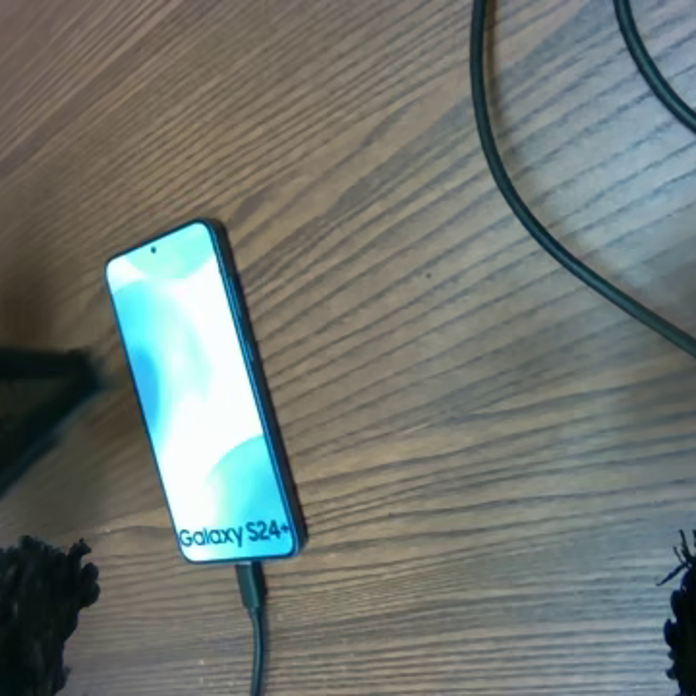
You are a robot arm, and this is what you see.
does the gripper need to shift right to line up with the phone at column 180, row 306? No.
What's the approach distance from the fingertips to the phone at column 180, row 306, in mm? Still 202 millimetres.
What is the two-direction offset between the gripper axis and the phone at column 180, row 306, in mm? You'd move 96 millimetres left and 34 millimetres down.
